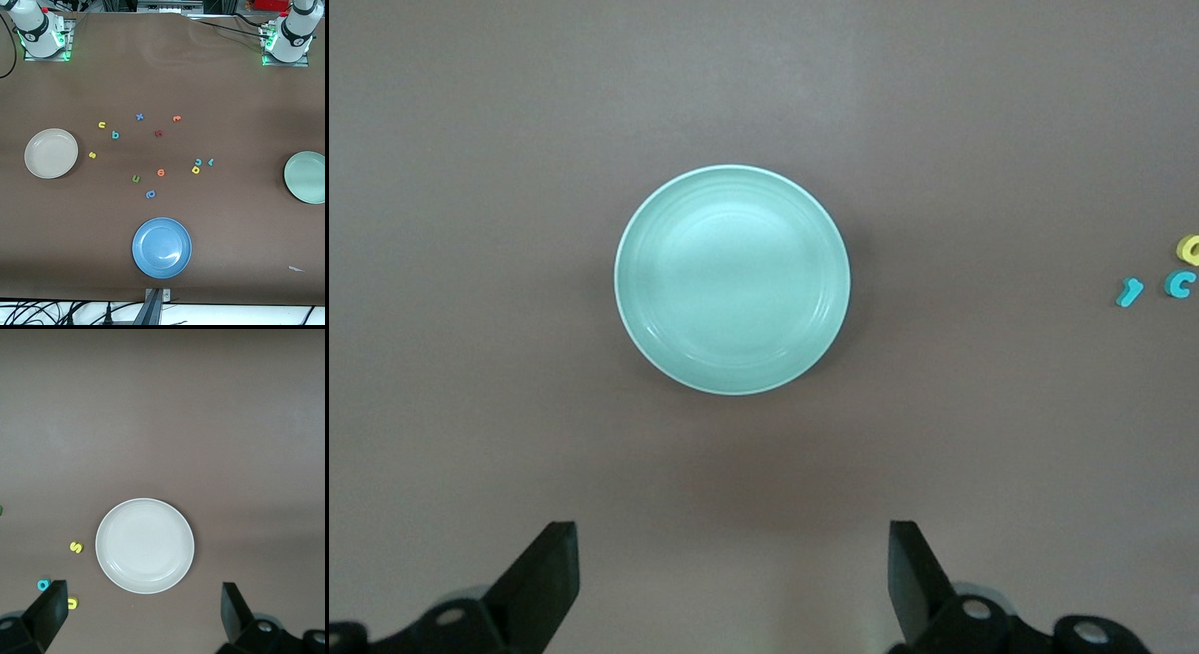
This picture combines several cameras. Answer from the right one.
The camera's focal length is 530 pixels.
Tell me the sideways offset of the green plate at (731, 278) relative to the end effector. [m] That's 0.023 metres left.
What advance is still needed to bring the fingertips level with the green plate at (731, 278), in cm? 30.8 centimetres in the pointing direction.
